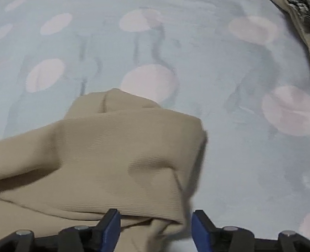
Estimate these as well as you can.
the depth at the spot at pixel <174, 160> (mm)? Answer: About 245mm.
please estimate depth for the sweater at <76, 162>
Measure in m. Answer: About 0.266m.
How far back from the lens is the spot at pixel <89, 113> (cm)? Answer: About 29.4cm.
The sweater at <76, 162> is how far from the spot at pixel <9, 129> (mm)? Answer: About 155mm.
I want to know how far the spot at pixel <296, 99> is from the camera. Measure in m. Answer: About 0.281m.
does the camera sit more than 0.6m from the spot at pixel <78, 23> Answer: No.
